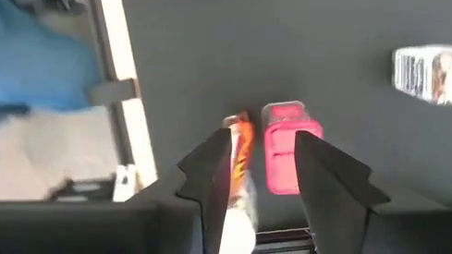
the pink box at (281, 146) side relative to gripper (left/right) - right
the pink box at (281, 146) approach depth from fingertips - 131 millimeters
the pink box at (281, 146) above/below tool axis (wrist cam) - 83 millimeters down
